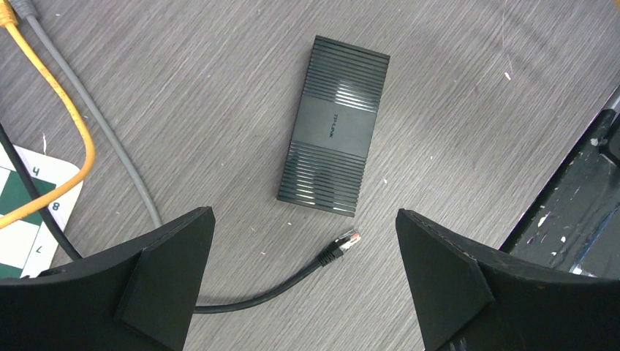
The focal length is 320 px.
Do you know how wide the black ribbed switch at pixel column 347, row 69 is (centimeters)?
6.3cm
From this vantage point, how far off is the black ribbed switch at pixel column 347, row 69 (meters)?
0.260m
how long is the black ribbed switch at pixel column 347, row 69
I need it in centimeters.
13.7cm
